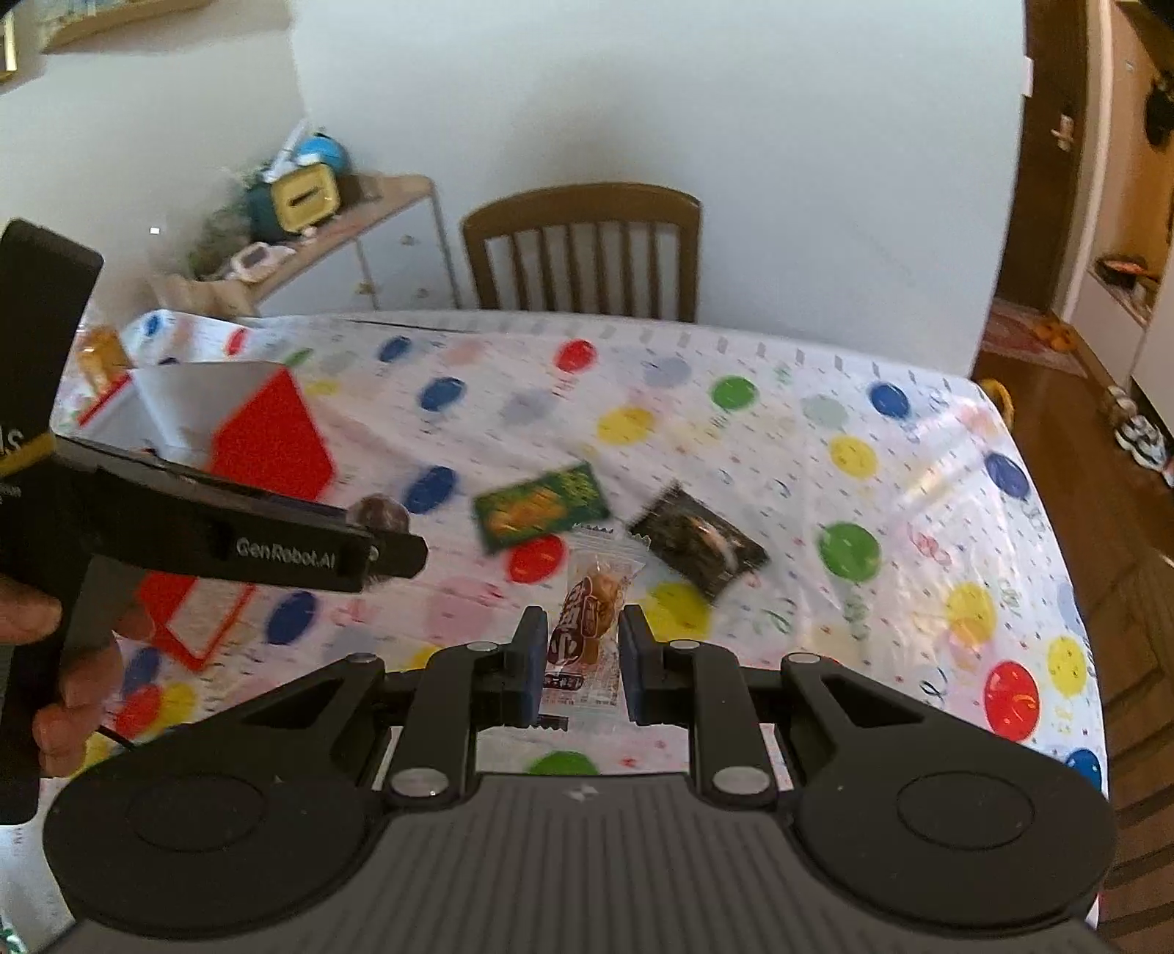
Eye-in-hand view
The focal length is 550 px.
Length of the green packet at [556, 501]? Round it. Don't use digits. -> Eight centimetres
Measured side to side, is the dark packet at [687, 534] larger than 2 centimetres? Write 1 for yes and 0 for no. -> 1
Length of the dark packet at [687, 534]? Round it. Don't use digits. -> Seven centimetres
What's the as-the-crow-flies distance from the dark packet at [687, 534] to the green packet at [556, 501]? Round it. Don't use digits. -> Nine centimetres
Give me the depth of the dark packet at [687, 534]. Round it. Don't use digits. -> Thirty-one centimetres
